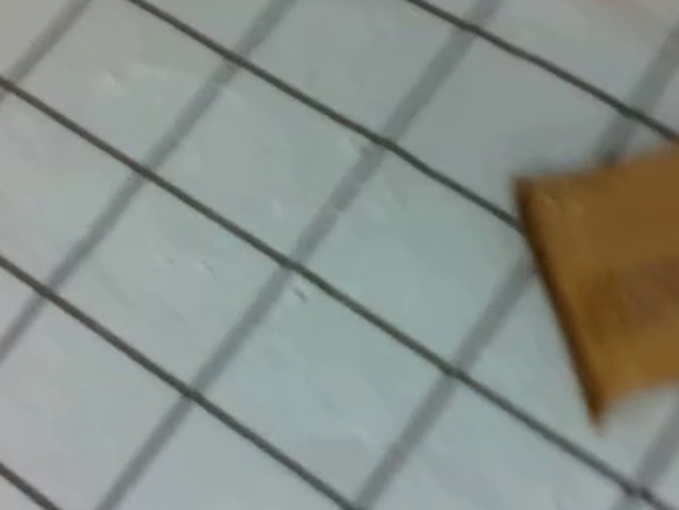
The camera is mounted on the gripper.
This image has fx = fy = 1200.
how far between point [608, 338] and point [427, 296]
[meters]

0.046

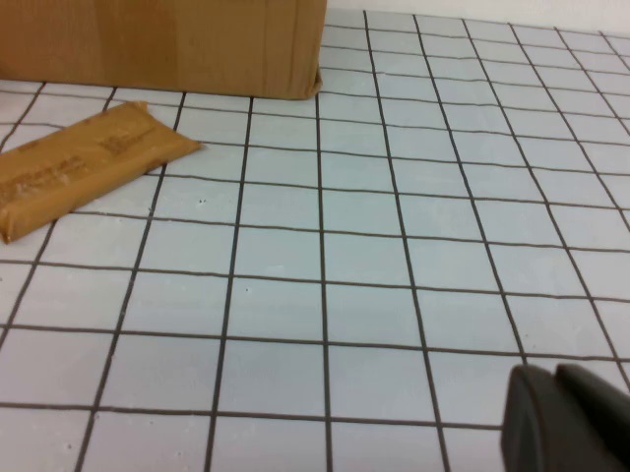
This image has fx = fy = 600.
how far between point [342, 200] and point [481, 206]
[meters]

0.086

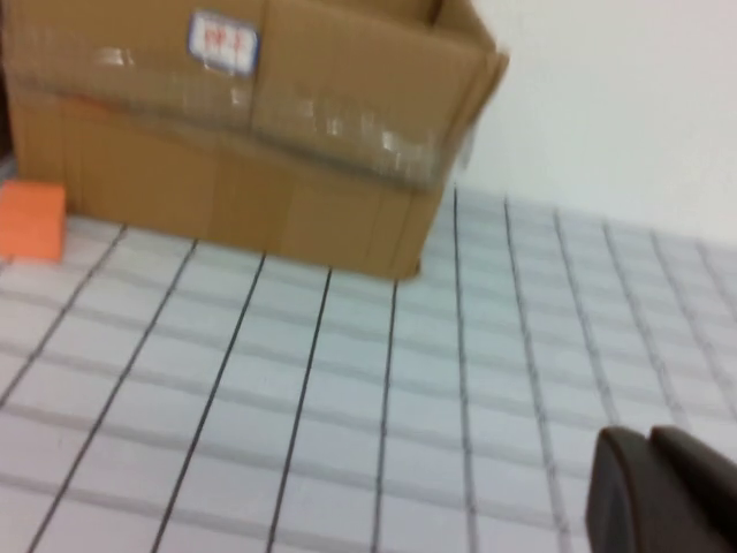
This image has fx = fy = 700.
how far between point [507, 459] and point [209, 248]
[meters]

0.241

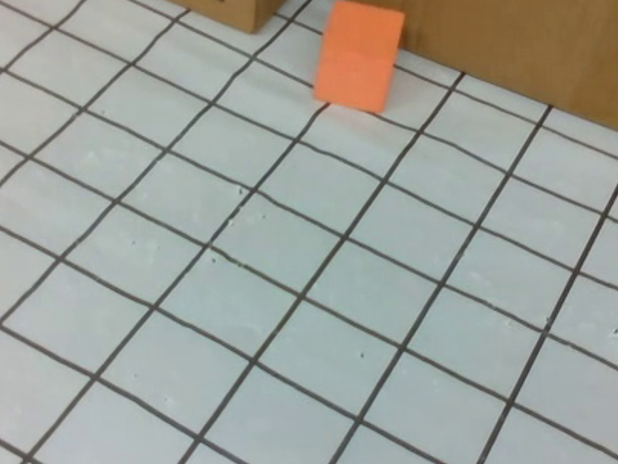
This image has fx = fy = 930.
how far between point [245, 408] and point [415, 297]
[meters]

0.090

